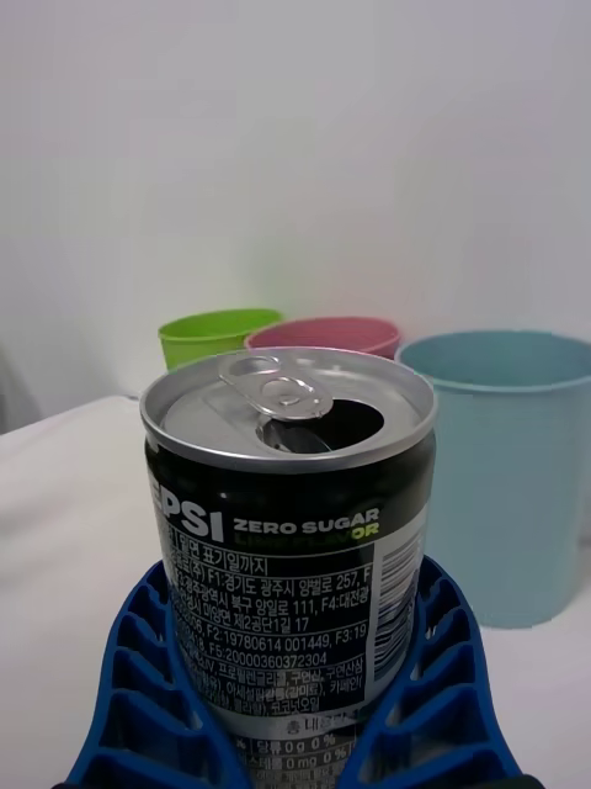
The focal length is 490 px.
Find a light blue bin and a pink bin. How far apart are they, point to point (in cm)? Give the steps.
Light blue bin: at (518, 469), depth ≈ 35.5 cm
Pink bin: at (325, 334), depth ≈ 58.7 cm
Difference in the image plane ≈ 18.0 cm
Depth difference = 58.7 - 35.5 = 23.2 cm
Total distance = sqrt(difference in the image plane^2 + depth difference^2) = sqrt(18.0^2 + 23.2^2) = 29.4 cm
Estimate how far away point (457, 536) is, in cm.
40.0
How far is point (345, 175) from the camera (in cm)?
52.6
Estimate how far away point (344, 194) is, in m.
0.535
